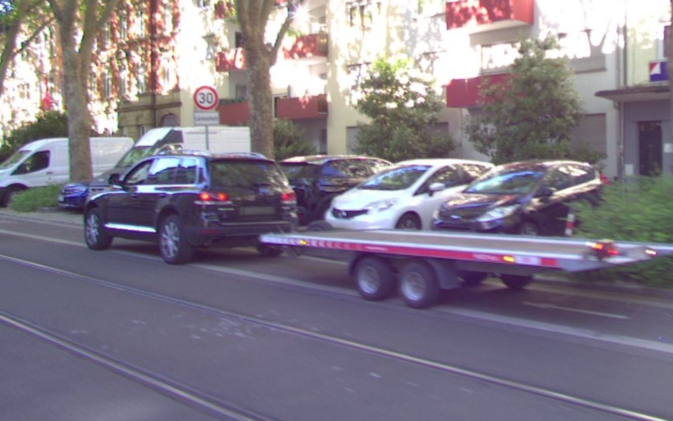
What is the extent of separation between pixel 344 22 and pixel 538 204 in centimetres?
2280

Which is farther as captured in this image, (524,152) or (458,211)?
(524,152)

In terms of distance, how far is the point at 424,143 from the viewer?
27.1m

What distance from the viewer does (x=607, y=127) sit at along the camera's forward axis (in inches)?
852

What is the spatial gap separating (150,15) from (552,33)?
2966cm

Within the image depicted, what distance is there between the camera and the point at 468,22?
80.1 ft

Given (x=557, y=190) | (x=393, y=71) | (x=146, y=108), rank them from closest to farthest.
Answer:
(x=557, y=190)
(x=393, y=71)
(x=146, y=108)

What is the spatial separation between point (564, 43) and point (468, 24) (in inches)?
141

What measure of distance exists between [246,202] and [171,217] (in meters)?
1.34

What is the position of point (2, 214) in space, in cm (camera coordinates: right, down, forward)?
(-1128, 5, 2655)

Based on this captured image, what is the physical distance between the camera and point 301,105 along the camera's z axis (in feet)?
108

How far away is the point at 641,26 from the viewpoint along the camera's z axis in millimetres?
20512

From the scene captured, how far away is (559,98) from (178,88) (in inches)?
1111

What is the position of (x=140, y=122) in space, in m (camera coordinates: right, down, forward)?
(-12.10, -5.48, 46.58)

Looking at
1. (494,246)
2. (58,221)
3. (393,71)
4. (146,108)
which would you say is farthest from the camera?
(146,108)

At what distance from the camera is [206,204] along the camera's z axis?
1076 centimetres

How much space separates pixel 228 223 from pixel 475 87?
612 inches

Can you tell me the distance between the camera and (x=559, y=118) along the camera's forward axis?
2012 centimetres

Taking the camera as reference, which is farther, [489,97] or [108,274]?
[489,97]

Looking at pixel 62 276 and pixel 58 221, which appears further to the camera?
pixel 58 221

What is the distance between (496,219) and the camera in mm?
10106

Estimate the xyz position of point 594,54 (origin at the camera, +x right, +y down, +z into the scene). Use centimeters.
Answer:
(855, -500, 2197)

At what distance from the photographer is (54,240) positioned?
17.1 meters
